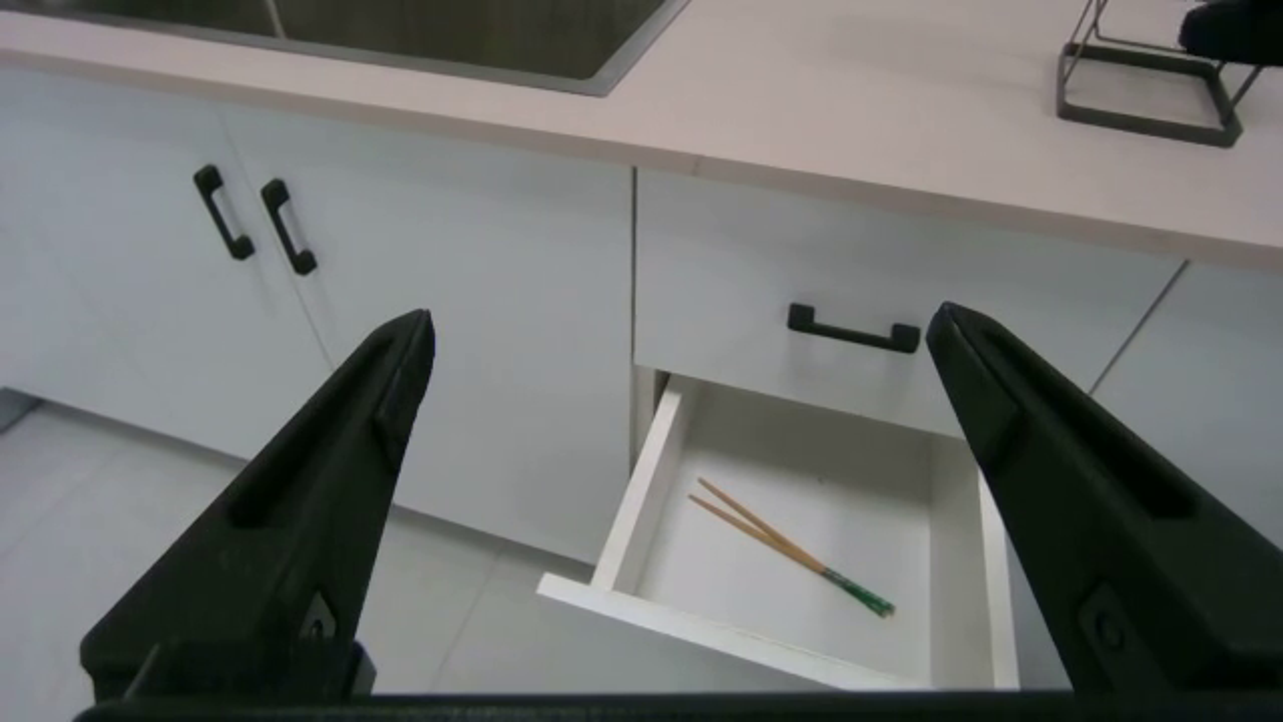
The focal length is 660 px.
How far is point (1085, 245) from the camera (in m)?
0.44
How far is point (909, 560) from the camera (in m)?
0.69
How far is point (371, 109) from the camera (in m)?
0.51
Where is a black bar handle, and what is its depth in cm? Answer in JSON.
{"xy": [207, 177], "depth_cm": 62.5}
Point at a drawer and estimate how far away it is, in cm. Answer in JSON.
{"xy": [867, 488], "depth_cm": 75.2}
